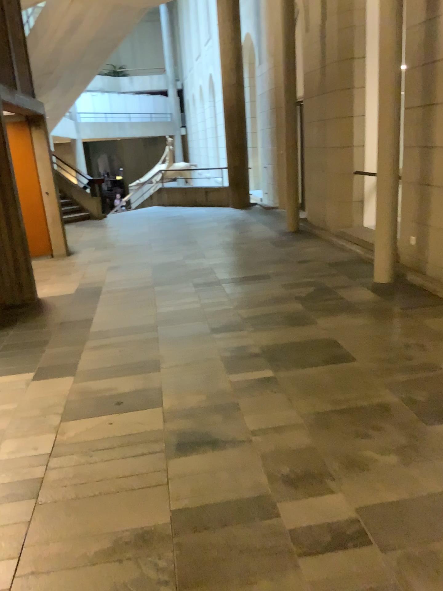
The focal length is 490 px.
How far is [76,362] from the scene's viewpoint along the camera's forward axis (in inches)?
147

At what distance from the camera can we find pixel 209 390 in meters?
3.14

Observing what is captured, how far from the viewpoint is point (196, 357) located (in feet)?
11.9

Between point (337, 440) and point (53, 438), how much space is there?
1.53 meters

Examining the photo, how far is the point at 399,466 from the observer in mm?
2289

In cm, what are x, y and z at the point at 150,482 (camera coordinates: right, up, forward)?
(-33, -91, 232)

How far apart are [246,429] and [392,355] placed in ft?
4.36

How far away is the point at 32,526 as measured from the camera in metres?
2.09

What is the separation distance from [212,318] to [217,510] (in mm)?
2388

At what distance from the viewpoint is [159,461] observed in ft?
8.09

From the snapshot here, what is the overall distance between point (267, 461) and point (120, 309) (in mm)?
2822

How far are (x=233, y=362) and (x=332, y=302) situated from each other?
1491mm

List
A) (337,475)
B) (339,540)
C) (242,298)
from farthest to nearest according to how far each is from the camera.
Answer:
(242,298) → (337,475) → (339,540)

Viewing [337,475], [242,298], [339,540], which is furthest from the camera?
[242,298]

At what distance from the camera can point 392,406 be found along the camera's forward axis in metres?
2.80

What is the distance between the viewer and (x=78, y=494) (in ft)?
7.45

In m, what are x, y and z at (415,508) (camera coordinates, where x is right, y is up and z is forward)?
(0.80, -0.90, 2.04)

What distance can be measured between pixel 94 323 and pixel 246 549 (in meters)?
3.03

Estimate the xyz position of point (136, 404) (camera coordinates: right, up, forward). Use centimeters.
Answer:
(-52, -71, 305)

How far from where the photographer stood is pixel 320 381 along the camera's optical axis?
3.15 m

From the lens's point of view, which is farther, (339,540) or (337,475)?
(337,475)

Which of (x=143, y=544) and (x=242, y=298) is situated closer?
(x=143, y=544)
